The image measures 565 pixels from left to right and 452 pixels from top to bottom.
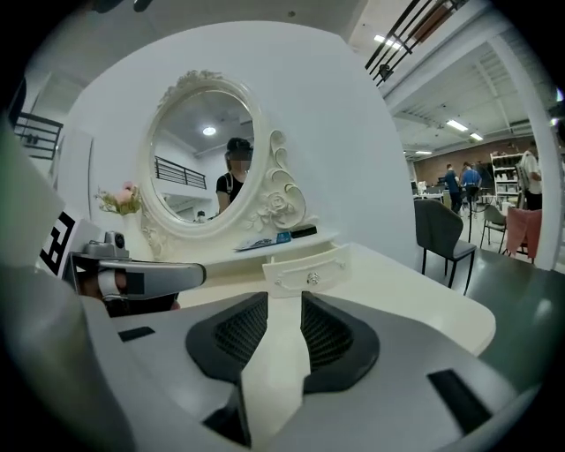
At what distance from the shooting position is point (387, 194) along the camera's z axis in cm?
45.4

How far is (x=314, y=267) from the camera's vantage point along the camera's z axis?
230 millimetres

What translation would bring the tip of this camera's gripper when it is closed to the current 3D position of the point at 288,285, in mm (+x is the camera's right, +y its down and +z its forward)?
(17, 59, 129)

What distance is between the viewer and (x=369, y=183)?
1.448 feet

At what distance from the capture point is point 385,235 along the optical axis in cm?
46.7

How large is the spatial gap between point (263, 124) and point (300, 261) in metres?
0.416

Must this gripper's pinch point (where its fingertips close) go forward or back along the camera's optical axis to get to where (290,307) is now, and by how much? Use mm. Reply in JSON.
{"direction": "forward", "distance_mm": 107}

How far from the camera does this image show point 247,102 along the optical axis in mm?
354

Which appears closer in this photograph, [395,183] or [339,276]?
[339,276]

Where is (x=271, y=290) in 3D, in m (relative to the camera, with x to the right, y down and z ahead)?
(-0.022, 0.127, 0.244)

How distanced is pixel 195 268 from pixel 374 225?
56.1 cm

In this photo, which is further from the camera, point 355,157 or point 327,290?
point 355,157

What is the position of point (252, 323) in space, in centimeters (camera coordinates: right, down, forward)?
(-2.2, 6.9, 8.1)

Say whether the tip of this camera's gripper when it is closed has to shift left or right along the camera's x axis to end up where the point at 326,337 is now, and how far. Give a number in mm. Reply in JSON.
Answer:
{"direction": "right", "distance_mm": 35}

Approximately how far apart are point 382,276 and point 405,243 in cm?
45.0

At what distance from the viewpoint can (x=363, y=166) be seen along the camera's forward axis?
433 millimetres

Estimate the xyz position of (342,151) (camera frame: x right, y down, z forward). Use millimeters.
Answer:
(215, -265, 419)

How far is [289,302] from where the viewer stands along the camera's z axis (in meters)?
0.227

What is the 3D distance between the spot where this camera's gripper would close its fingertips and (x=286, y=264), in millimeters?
128

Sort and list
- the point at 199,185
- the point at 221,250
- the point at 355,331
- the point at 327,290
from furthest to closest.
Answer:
1. the point at 199,185
2. the point at 221,250
3. the point at 327,290
4. the point at 355,331

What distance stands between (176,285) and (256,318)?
8.3cm

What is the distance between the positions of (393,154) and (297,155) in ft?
1.460

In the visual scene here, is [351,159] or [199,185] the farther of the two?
[199,185]

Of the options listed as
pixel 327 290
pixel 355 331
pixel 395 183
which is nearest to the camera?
pixel 355 331

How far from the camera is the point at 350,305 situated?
0.261 ft

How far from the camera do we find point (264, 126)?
361 millimetres

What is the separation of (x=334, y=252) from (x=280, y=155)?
0.315 meters
